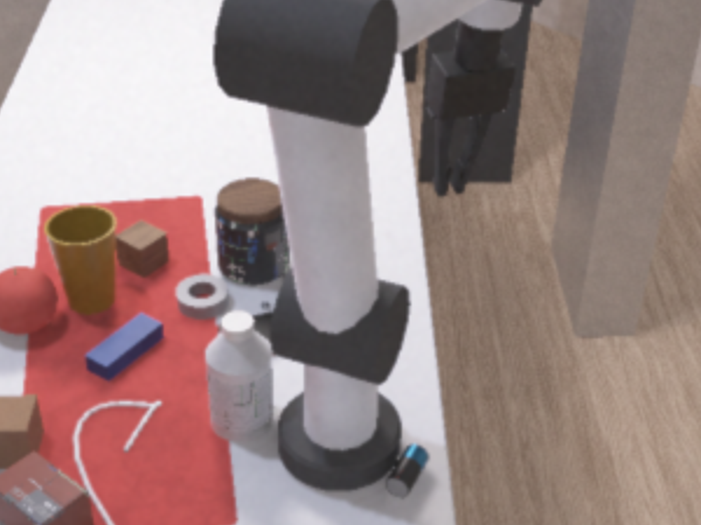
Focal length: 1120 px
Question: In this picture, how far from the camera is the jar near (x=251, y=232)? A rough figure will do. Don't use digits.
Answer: four feet

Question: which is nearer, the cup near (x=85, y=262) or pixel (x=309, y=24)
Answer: pixel (x=309, y=24)

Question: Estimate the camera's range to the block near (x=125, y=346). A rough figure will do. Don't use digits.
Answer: four feet

